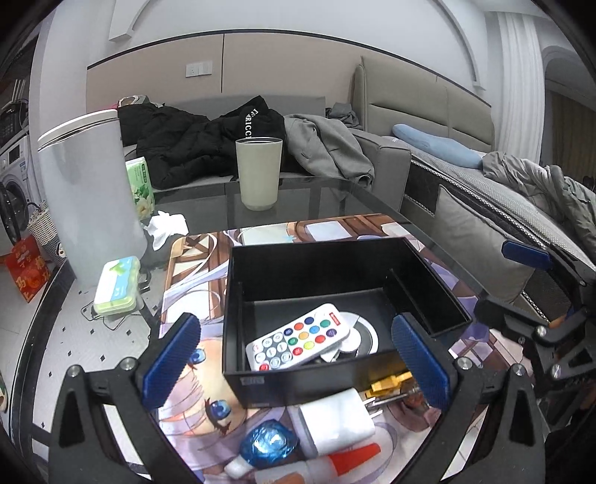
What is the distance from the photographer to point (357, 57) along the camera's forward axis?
1125mm

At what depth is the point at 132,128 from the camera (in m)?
0.708

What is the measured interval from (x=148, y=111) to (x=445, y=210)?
1.310 m

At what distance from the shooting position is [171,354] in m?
0.077

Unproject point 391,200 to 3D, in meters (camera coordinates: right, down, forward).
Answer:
(0.430, -0.216, 0.968)

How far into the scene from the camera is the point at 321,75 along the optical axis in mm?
1179

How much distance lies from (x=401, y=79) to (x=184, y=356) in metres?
1.827

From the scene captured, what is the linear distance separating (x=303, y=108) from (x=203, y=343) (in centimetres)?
139.5

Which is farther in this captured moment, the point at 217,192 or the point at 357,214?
the point at 217,192

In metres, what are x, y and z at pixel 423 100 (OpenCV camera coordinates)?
(0.955, -1.110, 1.272)

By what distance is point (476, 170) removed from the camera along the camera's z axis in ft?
3.710

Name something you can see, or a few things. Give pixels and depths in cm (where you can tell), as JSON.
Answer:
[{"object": "tall white bin", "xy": [86, 194]}, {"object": "white remote", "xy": [298, 337], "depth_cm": 17.4}, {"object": "orange-capped tube", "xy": [335, 462]}, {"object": "green tissue pack", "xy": [142, 186], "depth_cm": 34.2}, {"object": "pale cup", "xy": [259, 171], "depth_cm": 37.6}, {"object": "yellow-lidded clear case", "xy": [387, 384]}]

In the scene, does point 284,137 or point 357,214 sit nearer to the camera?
point 357,214

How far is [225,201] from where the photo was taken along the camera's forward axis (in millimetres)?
455

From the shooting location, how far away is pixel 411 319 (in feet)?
0.314

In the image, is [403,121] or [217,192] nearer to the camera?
[217,192]

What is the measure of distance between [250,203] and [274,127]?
1.638 feet

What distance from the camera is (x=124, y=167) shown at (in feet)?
0.778
